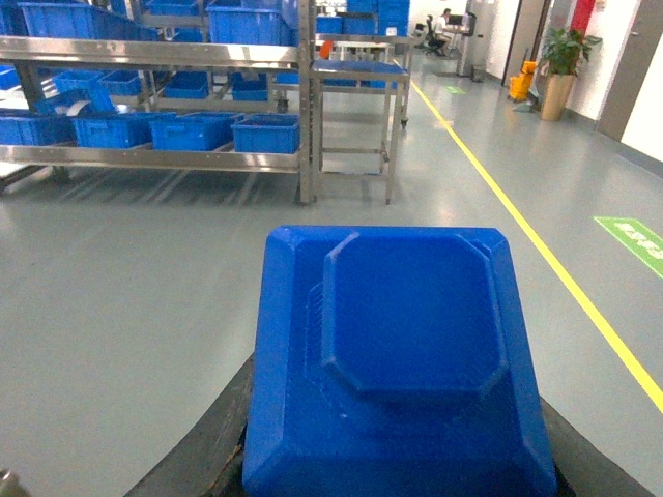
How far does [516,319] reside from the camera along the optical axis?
72mm

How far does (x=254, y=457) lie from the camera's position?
6.1 cm

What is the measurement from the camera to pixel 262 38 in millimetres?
2035

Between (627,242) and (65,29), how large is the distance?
314.2cm

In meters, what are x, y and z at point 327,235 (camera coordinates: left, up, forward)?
(0.002, 0.004, 0.075)

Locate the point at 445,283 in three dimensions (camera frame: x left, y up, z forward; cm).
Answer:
(-1.7, -0.4, 6.8)

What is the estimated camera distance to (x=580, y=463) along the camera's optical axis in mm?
65

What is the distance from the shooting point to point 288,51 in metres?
2.050

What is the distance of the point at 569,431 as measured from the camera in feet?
0.277

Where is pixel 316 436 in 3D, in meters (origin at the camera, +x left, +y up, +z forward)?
(0.003, -0.026, 0.060)

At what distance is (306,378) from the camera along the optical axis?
63 millimetres

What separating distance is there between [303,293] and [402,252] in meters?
0.017

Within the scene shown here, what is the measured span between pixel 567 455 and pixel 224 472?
53 mm

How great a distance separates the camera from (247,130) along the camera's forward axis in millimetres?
2298

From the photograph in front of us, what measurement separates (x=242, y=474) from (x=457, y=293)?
4.2 cm

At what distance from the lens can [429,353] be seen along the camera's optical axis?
6.2 cm
